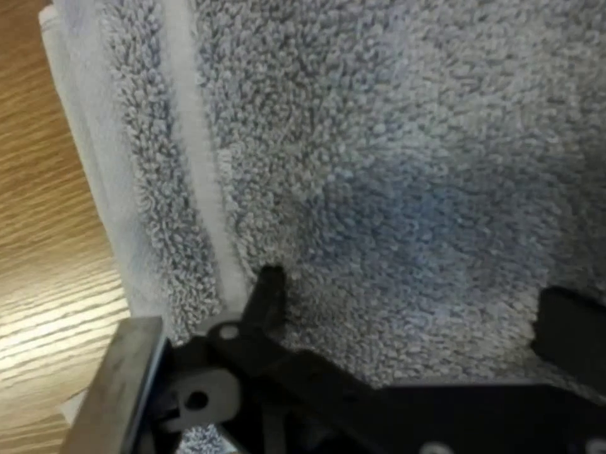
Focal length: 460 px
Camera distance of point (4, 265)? 17.4 centimeters
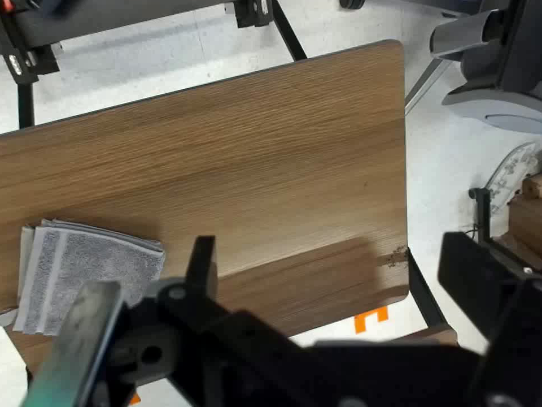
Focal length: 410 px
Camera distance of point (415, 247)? 160.0 centimeters
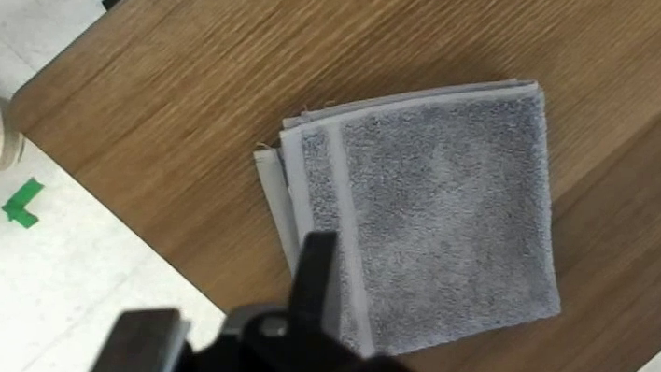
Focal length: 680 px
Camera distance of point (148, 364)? 10.6 centimeters
